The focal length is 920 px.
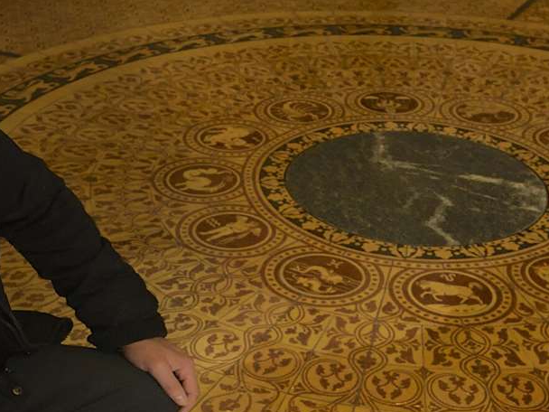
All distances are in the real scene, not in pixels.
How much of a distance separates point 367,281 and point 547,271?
520 mm

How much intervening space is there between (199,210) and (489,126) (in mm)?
1222

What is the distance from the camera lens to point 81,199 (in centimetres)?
286

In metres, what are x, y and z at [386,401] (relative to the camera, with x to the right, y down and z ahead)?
(0.26, 0.46, 2.13)

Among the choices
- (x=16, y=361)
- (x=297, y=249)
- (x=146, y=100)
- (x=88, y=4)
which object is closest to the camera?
(x=16, y=361)

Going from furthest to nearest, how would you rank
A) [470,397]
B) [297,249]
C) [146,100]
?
1. [146,100]
2. [297,249]
3. [470,397]

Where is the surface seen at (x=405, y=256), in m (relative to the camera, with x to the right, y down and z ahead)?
(0.38, 0.15, 2.68)

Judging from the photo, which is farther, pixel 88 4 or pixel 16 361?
pixel 88 4

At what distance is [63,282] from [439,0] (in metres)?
3.49

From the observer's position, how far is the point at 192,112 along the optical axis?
344 cm

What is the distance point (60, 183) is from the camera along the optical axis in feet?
5.19

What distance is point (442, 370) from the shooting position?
7.34 feet

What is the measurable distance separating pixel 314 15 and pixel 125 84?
1190 mm

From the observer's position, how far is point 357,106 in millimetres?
3555

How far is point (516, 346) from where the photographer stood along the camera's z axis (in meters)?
2.33

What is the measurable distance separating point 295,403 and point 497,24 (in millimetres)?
2803

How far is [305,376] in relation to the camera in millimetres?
2195

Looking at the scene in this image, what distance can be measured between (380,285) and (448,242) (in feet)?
1.07

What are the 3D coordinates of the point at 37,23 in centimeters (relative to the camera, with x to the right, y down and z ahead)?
(-107, -81, 414)

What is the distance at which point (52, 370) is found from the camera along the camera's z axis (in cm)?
150

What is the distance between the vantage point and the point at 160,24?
4.20m

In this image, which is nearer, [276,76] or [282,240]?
[282,240]
